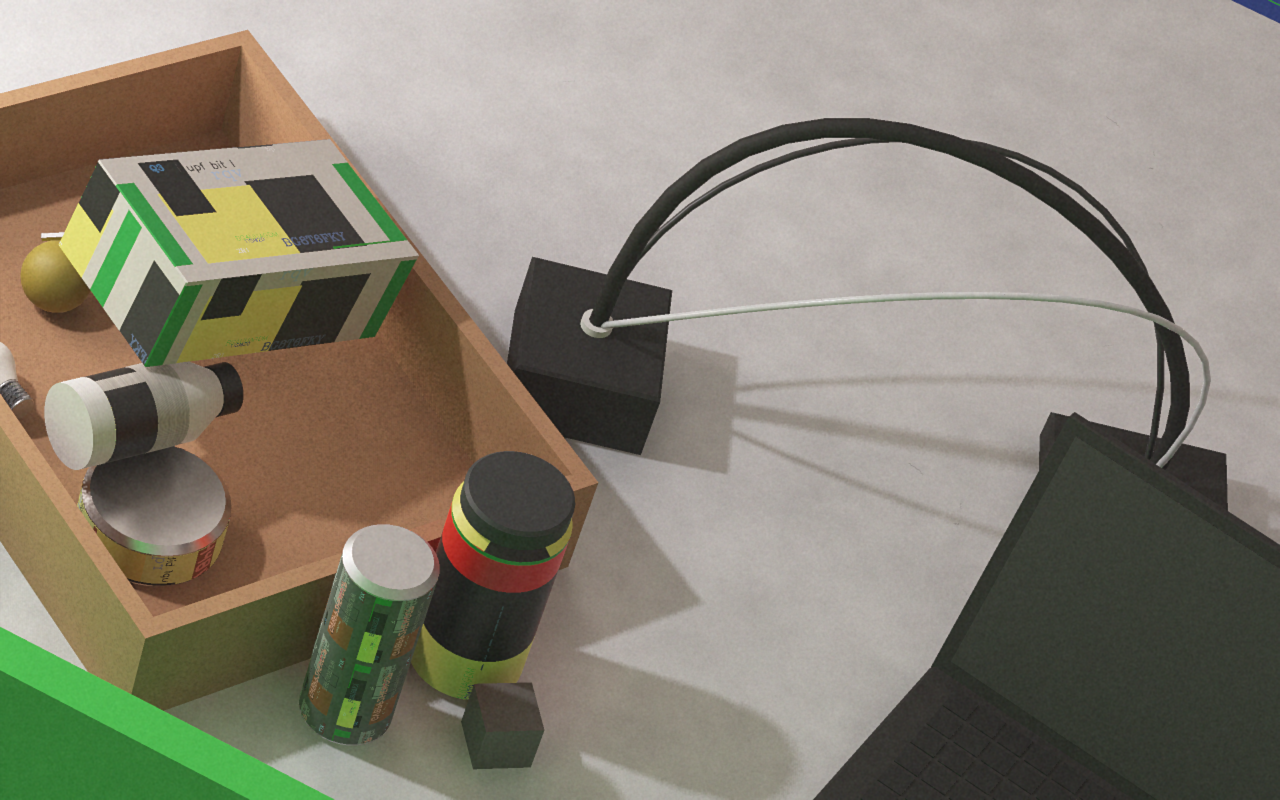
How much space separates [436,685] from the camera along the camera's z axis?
234.3cm

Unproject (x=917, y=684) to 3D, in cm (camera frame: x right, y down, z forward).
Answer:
(16.2, 16.6, 243.0)

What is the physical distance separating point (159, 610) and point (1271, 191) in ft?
2.939

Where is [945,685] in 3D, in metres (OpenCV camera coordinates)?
(0.178, 0.167, 2.434)

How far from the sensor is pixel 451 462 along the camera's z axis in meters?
2.471

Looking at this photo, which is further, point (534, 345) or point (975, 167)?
point (975, 167)

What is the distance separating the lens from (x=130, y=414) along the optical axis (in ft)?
7.621

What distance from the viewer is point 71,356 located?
2.453m

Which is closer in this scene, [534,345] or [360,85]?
[534,345]

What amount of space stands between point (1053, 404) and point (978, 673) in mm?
268

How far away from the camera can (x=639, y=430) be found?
2500 millimetres

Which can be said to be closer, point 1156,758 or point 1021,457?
point 1156,758

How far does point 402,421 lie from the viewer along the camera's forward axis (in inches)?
97.78

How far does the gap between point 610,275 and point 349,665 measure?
1.105 feet

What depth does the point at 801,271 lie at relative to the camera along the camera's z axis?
2664 millimetres

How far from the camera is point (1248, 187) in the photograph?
283.2cm

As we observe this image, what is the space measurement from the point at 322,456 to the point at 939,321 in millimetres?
443
